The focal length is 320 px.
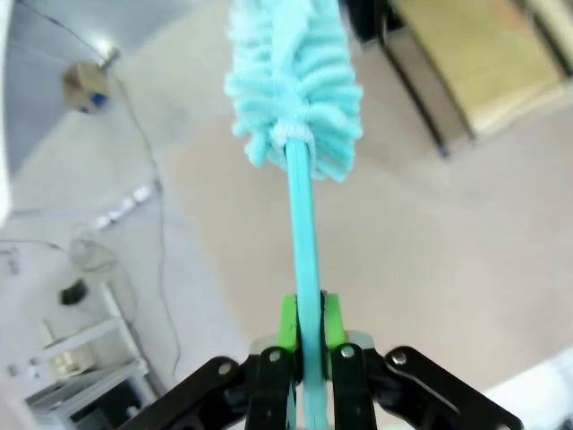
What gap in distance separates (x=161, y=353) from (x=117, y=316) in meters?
0.347

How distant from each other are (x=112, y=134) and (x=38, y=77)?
1050mm

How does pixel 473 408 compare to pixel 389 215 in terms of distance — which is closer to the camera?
pixel 473 408

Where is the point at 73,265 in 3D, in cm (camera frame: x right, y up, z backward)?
(-144.7, -24.3, -179.5)

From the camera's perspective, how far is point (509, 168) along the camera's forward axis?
0.389 m

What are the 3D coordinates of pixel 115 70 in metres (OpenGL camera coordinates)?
(-1.078, 0.964, -1.606)

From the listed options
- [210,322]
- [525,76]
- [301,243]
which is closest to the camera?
[301,243]

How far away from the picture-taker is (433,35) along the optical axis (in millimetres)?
259

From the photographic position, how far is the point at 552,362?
1.265 ft

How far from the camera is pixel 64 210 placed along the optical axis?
5.833 ft

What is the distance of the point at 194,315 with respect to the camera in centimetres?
157.5

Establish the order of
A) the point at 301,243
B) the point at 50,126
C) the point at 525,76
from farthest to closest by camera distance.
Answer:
the point at 50,126 → the point at 525,76 → the point at 301,243

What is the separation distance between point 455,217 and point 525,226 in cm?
11.5

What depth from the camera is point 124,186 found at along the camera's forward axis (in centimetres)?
161.5

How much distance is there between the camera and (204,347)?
62.36 inches

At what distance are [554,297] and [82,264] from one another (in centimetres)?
223.7

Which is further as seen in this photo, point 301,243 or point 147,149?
point 147,149

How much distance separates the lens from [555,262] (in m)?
0.379

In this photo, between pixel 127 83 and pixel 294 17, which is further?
pixel 127 83

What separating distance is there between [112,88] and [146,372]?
1712 mm

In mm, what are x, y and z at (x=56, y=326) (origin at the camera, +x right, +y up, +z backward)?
(-1813, -751, -1945)

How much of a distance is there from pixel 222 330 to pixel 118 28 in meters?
1.964

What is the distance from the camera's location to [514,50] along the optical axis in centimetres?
23.8
